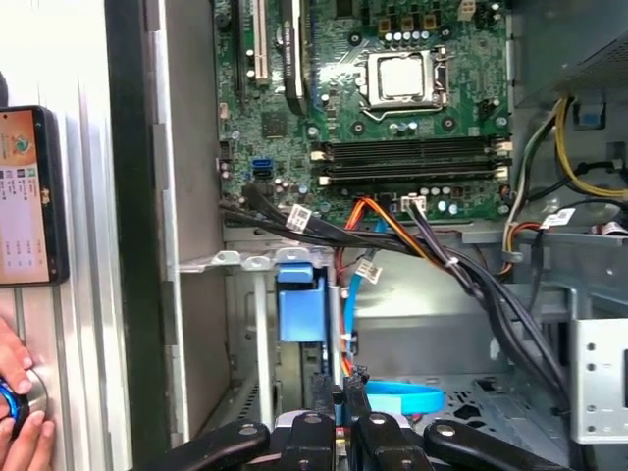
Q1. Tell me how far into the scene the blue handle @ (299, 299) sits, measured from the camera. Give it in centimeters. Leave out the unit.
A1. 19.6

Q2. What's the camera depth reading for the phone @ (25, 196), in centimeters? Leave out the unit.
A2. 35.7

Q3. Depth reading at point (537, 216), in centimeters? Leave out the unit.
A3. 32.9

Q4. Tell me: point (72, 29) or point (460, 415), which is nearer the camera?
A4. point (460, 415)

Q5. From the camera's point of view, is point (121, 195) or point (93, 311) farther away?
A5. point (93, 311)

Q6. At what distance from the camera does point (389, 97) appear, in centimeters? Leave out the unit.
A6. 32.1

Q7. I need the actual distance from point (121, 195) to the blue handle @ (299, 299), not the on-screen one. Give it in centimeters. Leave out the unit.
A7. 9.9

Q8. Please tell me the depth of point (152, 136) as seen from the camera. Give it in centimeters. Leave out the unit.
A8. 18.3

